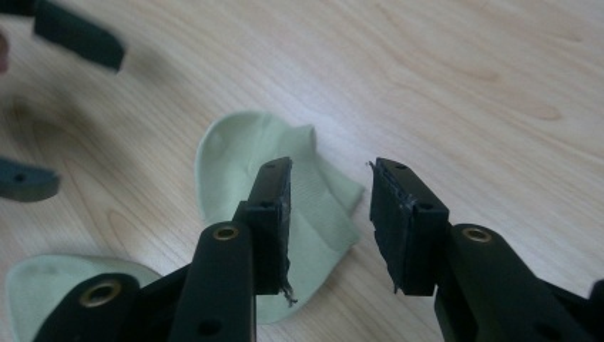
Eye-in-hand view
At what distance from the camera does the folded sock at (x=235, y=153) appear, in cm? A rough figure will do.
18 cm
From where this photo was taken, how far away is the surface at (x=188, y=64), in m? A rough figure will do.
0.21 m
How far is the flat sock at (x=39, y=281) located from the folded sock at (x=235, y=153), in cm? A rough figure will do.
12 cm
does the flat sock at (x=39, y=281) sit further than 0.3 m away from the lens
no
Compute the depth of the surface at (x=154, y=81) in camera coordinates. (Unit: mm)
210 mm
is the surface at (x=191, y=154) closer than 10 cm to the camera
no
